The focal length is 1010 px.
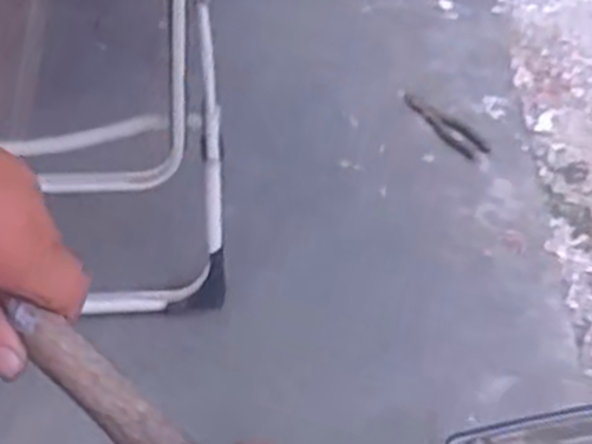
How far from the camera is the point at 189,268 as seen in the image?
1.362 meters

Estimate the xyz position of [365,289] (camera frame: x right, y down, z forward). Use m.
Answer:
(0.099, 0.096, 1.456)

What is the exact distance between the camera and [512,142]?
63.34 inches

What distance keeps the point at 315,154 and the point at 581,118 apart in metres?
0.443

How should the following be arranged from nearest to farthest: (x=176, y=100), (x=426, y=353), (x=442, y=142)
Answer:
(x=176, y=100) < (x=426, y=353) < (x=442, y=142)

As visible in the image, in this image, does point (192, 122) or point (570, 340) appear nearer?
point (192, 122)

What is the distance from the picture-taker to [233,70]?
161.2 centimetres

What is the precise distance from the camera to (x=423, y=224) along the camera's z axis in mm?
1517

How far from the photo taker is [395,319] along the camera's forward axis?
142.8 centimetres

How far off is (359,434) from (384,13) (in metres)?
0.774

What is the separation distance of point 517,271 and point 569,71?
1.373 feet

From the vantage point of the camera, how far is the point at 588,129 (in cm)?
163.8

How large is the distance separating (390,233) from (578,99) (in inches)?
16.72

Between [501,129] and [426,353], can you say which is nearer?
[426,353]

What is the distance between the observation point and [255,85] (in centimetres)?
160.3

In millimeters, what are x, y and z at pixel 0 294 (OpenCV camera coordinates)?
(-126, 31, 427)

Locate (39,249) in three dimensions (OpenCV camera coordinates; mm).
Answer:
(-109, 11, 423)

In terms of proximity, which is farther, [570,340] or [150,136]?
[570,340]

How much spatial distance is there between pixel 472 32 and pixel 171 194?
70.1 cm

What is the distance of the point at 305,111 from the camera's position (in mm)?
1600

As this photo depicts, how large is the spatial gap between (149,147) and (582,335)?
649 millimetres

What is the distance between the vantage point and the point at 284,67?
1636 millimetres

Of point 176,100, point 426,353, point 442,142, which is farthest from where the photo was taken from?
point 442,142
